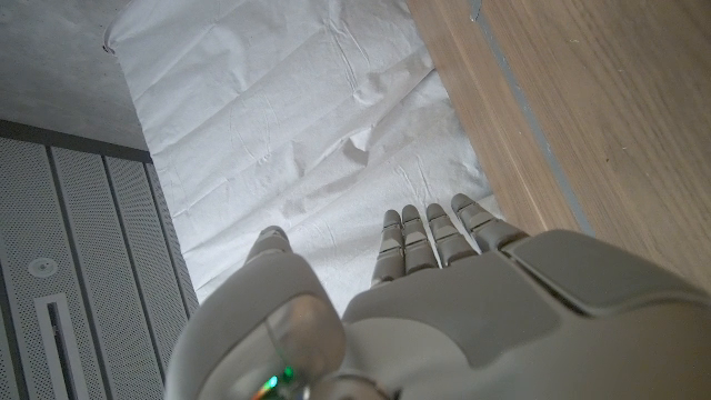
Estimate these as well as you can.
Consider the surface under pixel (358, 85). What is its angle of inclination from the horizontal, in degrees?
89

